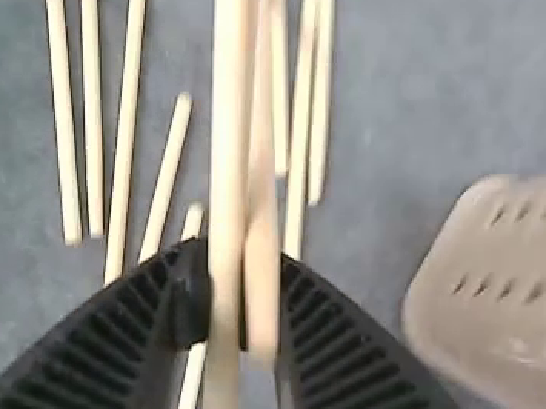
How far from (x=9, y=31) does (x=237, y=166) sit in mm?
164

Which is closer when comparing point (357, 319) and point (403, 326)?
point (357, 319)

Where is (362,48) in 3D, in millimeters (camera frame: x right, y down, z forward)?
(35, -60, 264)

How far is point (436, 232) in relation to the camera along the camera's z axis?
263mm

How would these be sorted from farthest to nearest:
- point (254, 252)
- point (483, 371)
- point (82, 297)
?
point (82, 297) > point (483, 371) > point (254, 252)

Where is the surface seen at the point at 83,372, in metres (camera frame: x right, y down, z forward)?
(-0.026, 0.023, 0.098)

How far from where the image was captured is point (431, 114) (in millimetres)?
266

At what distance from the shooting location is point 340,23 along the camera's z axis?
0.264 m

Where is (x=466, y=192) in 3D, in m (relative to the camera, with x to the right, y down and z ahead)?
(0.073, -0.004, 0.263)

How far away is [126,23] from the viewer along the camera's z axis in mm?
252

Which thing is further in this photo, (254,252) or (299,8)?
(299,8)

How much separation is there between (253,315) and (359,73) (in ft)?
0.528

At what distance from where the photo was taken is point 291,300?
0.119 meters

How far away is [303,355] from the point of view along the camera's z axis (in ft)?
0.348

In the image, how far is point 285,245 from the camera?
25.1 centimetres

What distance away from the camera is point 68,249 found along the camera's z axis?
24.4 cm

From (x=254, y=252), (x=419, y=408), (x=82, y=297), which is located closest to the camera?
(x=419, y=408)

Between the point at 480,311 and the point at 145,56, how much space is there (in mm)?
145

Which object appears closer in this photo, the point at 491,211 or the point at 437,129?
the point at 491,211

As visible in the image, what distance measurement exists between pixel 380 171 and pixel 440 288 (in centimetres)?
5.1

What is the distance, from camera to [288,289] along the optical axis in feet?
0.397

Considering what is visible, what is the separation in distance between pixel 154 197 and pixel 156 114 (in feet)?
0.100
